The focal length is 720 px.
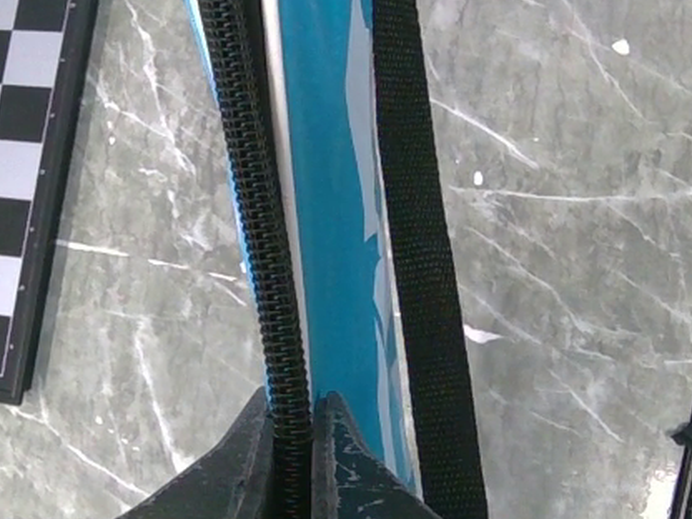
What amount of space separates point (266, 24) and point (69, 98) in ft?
1.175

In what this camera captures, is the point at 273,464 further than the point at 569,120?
No

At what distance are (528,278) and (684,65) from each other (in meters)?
0.144

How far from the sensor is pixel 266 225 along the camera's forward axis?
0.401 ft

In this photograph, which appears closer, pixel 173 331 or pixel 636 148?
pixel 636 148

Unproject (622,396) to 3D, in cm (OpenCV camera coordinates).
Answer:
(14.6, 7.2, 37.5)

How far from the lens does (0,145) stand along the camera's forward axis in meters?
0.445

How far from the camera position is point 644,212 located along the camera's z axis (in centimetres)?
39.1

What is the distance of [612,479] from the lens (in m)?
0.368

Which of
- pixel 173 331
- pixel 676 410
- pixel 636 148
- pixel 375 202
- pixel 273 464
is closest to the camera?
pixel 273 464

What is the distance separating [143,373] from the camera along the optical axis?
423 millimetres

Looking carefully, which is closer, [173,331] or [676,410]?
[676,410]

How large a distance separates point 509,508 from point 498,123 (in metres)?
0.212

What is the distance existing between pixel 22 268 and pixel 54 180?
5.7 centimetres

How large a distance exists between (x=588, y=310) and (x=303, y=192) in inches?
11.23

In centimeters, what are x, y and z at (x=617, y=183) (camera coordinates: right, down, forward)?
(14.8, -4.0, 39.6)

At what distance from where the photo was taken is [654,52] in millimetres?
406

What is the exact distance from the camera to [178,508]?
0.269ft

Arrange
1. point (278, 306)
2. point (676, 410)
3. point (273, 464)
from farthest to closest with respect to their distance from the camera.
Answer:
point (676, 410) → point (278, 306) → point (273, 464)

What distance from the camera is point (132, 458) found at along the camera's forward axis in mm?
415

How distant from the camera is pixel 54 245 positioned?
44.3cm

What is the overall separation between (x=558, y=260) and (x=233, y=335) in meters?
0.188

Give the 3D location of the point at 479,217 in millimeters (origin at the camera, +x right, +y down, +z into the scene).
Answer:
(75, -23, 406)
